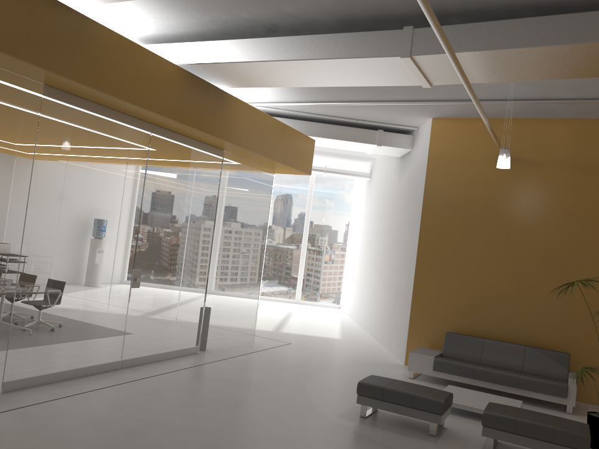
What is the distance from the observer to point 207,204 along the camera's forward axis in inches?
339

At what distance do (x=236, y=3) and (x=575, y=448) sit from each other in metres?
5.81

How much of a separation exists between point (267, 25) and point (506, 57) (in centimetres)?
279

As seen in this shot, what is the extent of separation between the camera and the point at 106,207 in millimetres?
6769

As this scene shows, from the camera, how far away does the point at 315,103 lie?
32.4 feet

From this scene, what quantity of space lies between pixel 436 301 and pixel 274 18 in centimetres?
571

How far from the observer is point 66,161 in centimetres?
617

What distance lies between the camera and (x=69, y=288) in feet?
20.9

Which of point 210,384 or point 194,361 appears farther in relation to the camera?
point 194,361

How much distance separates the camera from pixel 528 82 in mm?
7583

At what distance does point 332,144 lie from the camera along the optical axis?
11654 millimetres

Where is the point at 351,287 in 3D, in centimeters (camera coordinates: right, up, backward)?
(154, -186, -1634)

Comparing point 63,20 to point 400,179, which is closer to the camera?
point 63,20

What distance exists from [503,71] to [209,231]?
16.1 ft

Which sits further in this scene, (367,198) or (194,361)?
(367,198)

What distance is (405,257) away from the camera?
10706 millimetres

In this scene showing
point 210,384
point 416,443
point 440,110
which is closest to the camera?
point 416,443

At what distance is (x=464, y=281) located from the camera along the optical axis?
9554 millimetres

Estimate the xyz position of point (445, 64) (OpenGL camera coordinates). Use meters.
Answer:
(1.56, 1.72, -5.92)

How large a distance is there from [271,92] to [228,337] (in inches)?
171

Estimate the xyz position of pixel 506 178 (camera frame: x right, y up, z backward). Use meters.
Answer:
(3.52, 0.79, -9.40)

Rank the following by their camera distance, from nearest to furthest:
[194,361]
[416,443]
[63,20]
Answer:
[63,20]
[416,443]
[194,361]

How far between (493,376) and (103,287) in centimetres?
570
